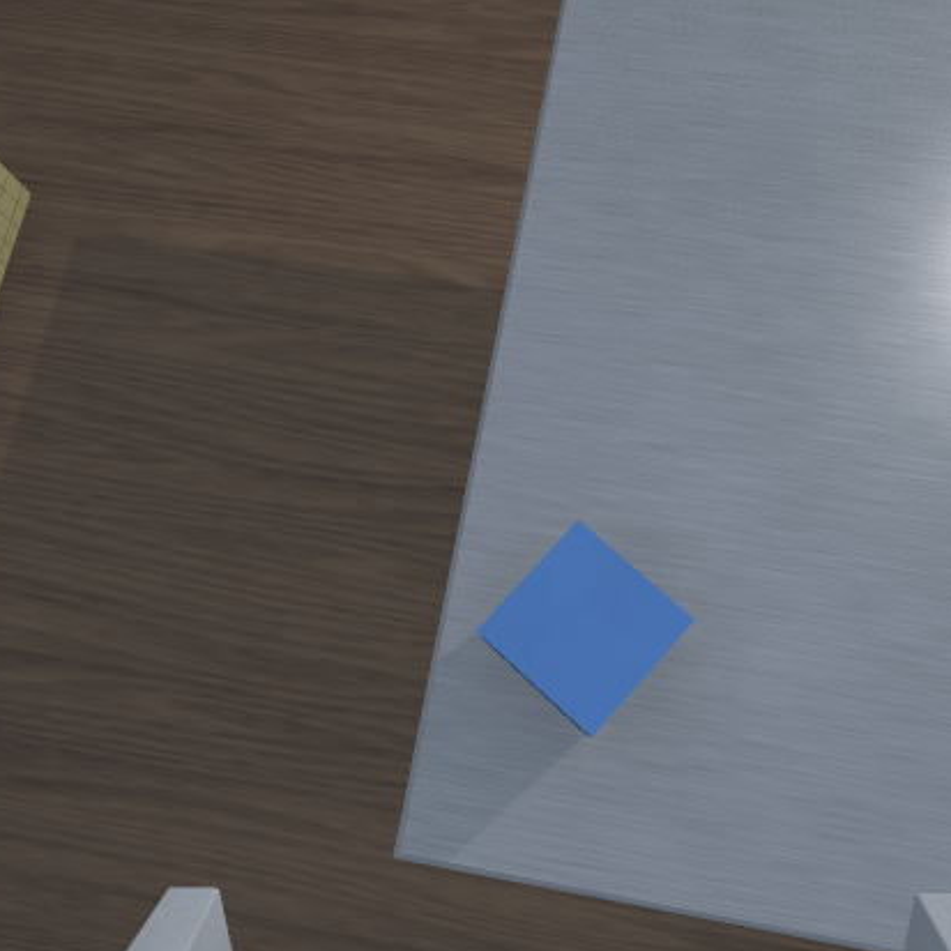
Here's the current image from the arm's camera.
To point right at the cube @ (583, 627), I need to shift 0.7 cm right and 1.4 cm up.
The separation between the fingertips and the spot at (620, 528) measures 14.0 cm.
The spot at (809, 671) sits 13.5 cm from the gripper's fingertips.
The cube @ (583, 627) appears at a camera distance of 20.4 cm.
